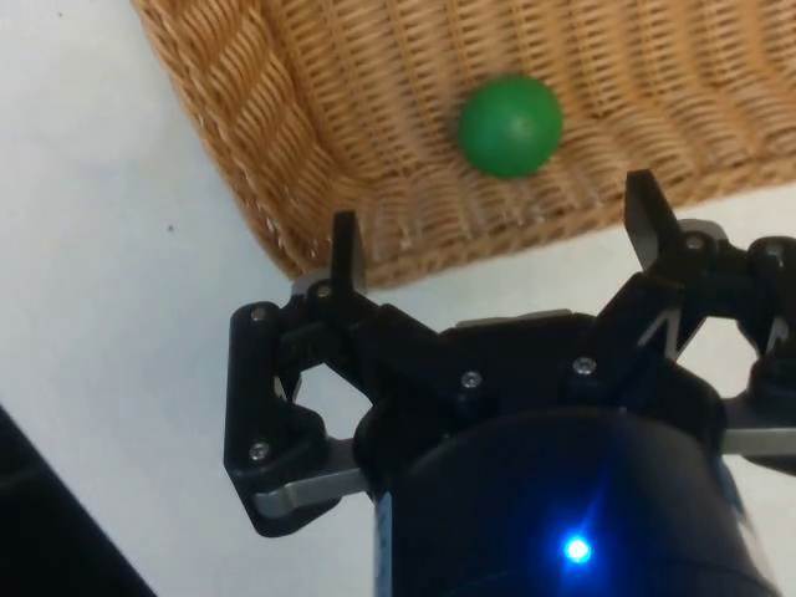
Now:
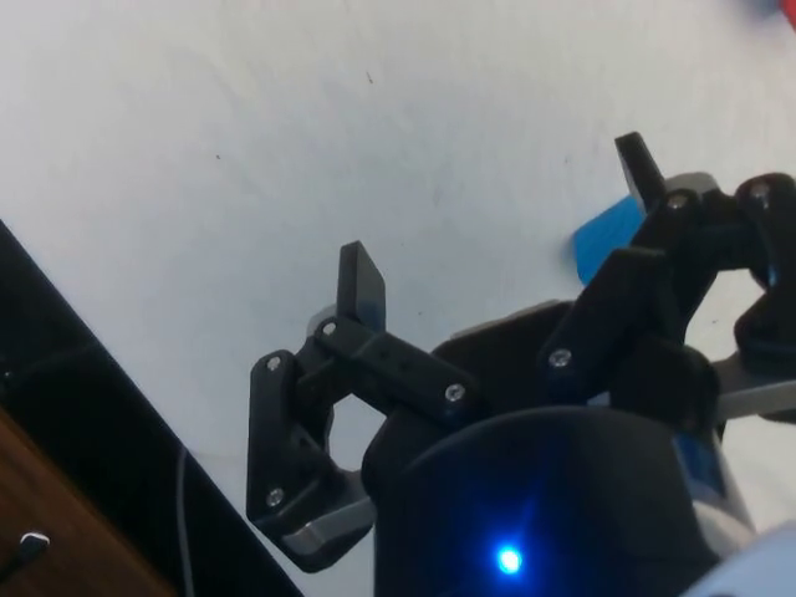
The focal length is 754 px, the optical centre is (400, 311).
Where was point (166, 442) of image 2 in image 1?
out of view
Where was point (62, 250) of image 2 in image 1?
[129, 518]
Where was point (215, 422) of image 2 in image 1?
out of view
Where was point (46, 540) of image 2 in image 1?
out of view
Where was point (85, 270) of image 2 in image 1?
[148, 533]
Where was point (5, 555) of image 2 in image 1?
out of view
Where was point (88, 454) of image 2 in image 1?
out of view
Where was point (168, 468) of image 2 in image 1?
out of view
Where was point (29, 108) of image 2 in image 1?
[126, 414]
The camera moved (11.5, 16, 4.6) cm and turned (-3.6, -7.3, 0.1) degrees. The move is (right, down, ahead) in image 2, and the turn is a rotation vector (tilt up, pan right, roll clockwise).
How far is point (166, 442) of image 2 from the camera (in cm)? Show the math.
Match in image 1: out of view, so can't triangulate
Depth by eye: about 76.1 cm
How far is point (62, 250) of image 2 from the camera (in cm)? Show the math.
Match in image 1: (129, 518)
Lens distortion: small
With the camera's turn undone = (129, 518) rotated by (3.6, 7.3, -0.1) degrees = (237, 462)
Shift in y = 462 - 250 = 212 px
Pixels from centre = 462 - 311 = 151 px
Depth = (focal length * move down - pixels from centre * move ahead) / shift = (754 * 16 - 151 * 4.6) / 212 = (12064 - 694.6) / 212 = 11369.4 / 212 = 53.6 cm
